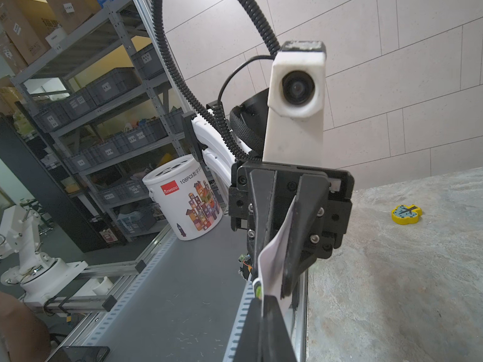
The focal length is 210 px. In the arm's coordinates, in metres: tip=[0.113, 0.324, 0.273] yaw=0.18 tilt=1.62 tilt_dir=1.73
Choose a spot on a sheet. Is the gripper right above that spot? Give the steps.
Sheet: at (276, 248)
Where the gripper would land: below the image
Error right in the image ~ 0.009 m
Error up in the image ~ 0.024 m
Image right, in the arm's axes = (cos(yaw), sin(yaw)) = (cos(0.18), sin(0.18)) = (0.984, 0.179)
Image up, in the arm's axes = (-sin(yaw), cos(yaw)) = (-0.179, 0.984)
Move = error right * image right + error up * image up = 0.009 * (0.984, 0.179) + 0.024 * (-0.179, 0.984) = (0.005, 0.025) m
New position = tip + move = (0.113, 0.324) + (0.005, 0.025) = (0.118, 0.349) m
Distance to move = sqrt(0.005**2 + 0.025**2) = 0.025 m
Lined up (within 0.02 m)? 0.025 >= 0.02, so no
